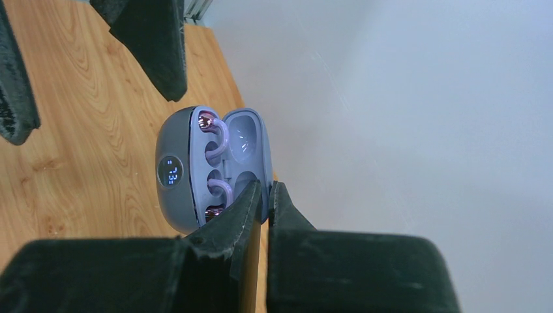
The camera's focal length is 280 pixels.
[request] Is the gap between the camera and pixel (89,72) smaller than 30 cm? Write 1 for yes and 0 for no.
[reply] 0
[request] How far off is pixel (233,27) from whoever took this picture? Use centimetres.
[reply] 69.9 cm
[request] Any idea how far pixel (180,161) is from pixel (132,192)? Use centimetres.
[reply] 37.5 cm
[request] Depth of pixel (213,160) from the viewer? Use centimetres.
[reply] 13.7 cm
